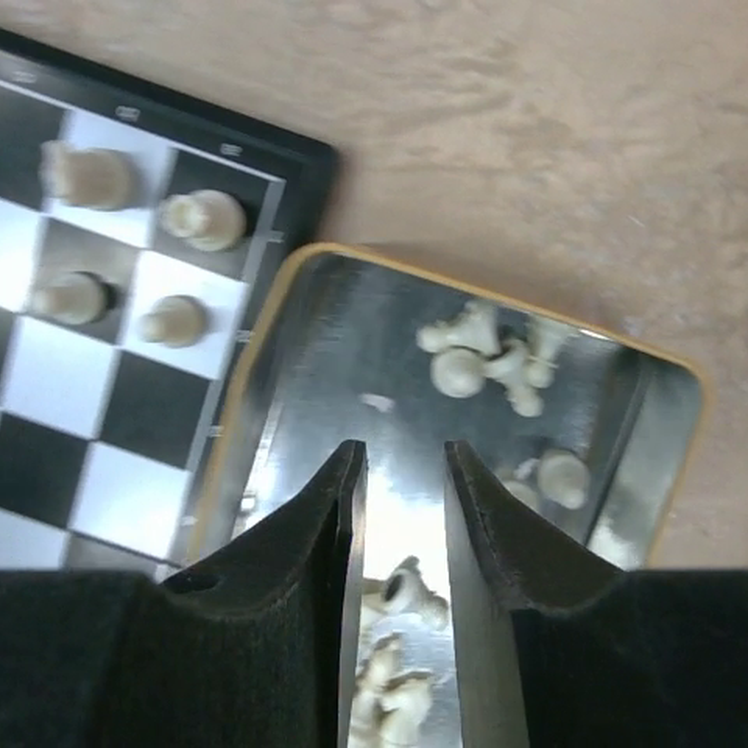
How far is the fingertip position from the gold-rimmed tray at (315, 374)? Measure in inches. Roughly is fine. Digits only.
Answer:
3
